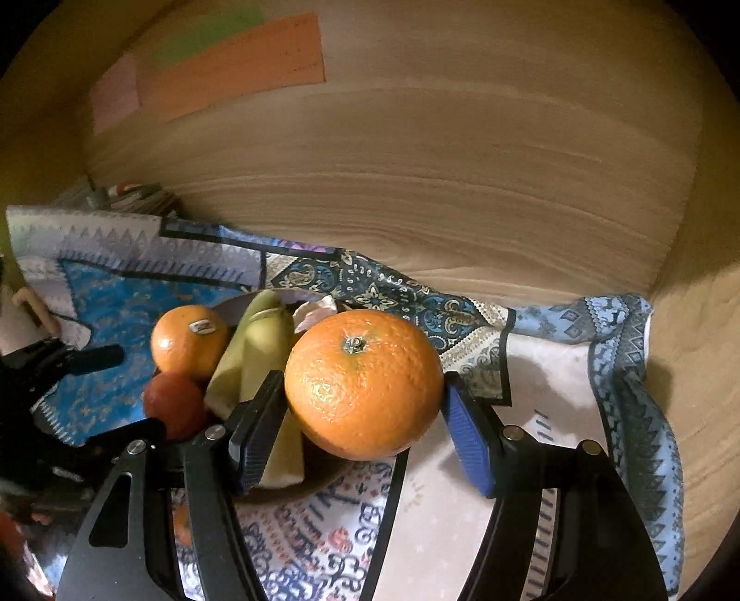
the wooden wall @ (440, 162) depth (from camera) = 184 mm
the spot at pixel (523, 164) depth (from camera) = 161 mm
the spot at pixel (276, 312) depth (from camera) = 176 mm
